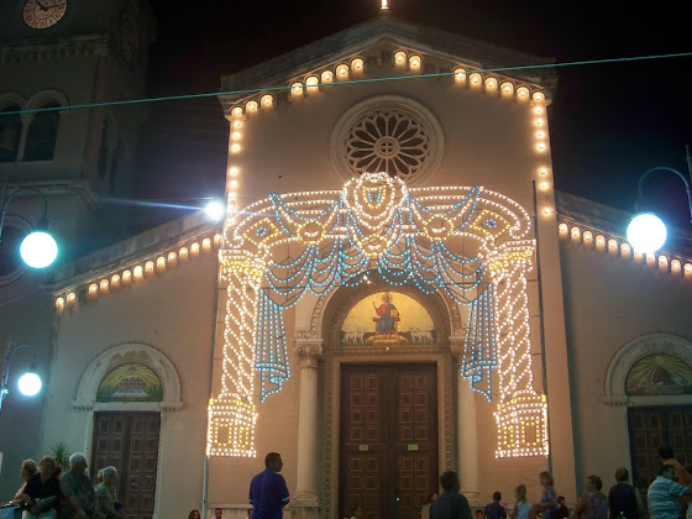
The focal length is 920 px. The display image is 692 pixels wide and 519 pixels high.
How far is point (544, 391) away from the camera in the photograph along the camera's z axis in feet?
61.0

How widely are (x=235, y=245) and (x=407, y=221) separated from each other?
3.86 m

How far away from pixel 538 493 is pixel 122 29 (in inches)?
722

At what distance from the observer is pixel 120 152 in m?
27.3

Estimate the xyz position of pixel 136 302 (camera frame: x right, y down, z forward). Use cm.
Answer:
(-476, 97, 2073)

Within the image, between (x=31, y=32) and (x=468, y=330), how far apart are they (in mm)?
15709

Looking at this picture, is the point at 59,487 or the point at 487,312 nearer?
the point at 59,487

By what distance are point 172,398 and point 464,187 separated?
794 cm

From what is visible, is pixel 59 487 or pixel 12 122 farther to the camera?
pixel 12 122

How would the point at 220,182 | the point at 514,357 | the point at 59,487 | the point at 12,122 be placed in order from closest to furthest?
the point at 59,487 < the point at 514,357 < the point at 12,122 < the point at 220,182

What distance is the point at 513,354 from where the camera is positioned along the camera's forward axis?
1905cm

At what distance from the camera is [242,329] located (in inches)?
782

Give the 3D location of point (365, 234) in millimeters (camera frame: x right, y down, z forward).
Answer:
(421, -558, 20133)

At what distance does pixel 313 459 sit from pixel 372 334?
308cm

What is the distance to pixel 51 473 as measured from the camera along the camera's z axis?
11566 mm

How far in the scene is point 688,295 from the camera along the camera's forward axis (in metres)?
19.2

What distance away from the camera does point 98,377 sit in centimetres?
2040

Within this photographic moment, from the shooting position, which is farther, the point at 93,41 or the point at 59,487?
the point at 93,41

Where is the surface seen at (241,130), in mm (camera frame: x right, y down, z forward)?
(-2497, -3089, 21783)

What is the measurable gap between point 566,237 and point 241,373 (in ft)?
25.0

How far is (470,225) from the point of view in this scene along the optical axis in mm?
19885

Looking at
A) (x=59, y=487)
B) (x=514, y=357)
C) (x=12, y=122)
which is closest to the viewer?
(x=59, y=487)

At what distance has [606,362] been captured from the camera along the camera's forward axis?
62.8 feet
